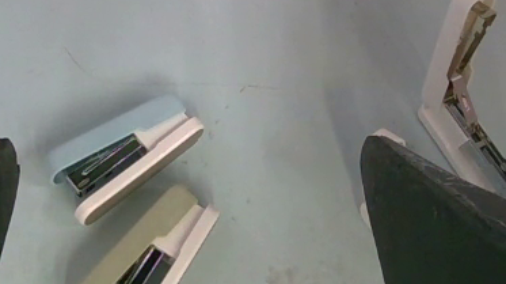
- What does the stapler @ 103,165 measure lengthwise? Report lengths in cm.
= 9.1
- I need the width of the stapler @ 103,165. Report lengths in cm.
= 4.8
